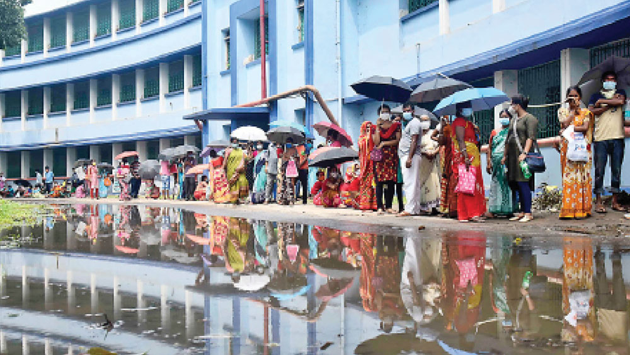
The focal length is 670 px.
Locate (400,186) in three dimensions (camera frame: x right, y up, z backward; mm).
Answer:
(1659, -182, -12922)

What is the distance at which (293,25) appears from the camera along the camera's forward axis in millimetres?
24000

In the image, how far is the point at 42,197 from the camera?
112 feet

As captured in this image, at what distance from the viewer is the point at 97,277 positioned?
5266mm

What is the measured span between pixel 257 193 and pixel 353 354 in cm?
1665

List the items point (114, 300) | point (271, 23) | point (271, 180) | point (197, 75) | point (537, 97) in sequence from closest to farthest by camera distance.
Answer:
point (114, 300) < point (537, 97) < point (271, 180) < point (271, 23) < point (197, 75)

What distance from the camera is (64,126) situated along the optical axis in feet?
130

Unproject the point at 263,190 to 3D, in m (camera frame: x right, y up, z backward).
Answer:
(-1.51, -0.39, -19.52)

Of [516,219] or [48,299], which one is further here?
[516,219]

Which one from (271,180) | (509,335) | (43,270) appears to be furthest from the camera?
(271,180)

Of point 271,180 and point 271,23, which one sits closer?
point 271,180

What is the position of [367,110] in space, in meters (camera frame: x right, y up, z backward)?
(1.66, 2.10, -21.09)

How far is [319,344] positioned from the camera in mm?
3197

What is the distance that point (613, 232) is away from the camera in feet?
26.5

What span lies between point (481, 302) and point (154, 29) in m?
31.6

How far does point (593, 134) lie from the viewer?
1006cm

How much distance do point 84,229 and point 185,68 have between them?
2318cm

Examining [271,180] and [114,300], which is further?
[271,180]

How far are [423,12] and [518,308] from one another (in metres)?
15.4

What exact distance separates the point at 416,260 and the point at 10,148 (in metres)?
40.9

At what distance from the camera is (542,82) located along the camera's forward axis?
14344 millimetres

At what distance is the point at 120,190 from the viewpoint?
33.0 meters

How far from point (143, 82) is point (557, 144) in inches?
1133
